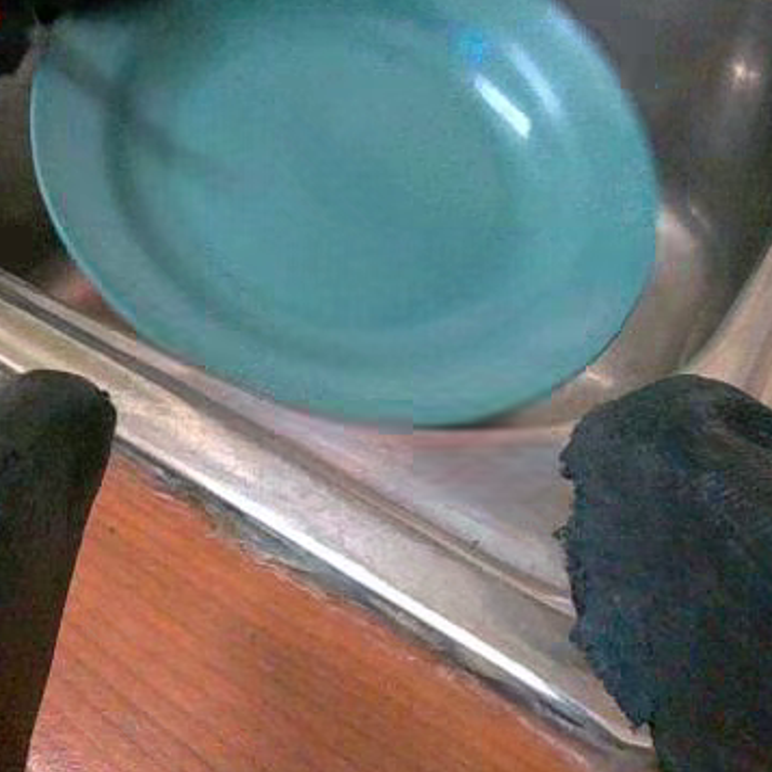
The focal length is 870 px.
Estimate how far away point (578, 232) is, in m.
0.264
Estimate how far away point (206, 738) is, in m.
0.151
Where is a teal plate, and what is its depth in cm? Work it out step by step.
Pixel: (349, 169)
Edge pixels: (58, 24), (638, 295)
Size in the image = √((638 − 58)² + (295 − 24)²) = 640 px
Real size ≈ 20.1 cm
Distance = focal length × real size / size in the image = 870 × 20.1 / 640 = 27.3 cm
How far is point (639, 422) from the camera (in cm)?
8.7
